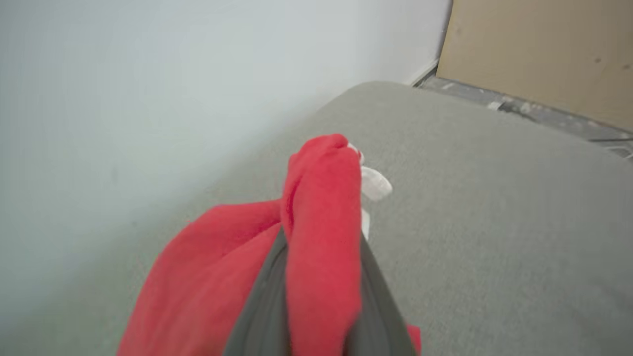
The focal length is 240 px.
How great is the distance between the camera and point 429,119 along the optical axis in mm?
394

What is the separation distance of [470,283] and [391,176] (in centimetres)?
14.0

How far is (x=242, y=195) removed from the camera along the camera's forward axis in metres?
0.291

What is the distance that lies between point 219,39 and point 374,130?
11.56 inches

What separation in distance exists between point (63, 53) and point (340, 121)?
1.205 ft

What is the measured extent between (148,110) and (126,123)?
3.6 cm

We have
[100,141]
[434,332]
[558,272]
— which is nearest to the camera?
[434,332]

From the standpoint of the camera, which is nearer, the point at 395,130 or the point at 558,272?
the point at 558,272

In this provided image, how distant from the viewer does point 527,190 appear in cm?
28.7

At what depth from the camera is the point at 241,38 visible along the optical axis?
0.412 meters

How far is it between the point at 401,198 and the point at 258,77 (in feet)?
1.215

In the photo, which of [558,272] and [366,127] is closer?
[558,272]

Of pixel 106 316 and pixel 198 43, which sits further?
pixel 198 43

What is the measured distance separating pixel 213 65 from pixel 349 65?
398 mm

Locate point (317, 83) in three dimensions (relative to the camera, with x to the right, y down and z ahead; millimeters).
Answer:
(-3, -267, 601)

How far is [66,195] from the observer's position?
1.050 feet

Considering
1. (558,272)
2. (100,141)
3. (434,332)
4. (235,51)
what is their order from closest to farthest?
1. (434,332)
2. (558,272)
3. (100,141)
4. (235,51)

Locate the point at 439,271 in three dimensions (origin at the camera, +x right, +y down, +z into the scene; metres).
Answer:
(0.111, 0.075, 0.218)

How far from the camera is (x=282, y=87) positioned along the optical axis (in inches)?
20.77

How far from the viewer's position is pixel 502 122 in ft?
1.274

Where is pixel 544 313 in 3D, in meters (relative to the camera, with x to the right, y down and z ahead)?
(0.193, 0.106, 0.196)

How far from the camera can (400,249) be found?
23.2 centimetres

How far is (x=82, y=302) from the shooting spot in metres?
0.208
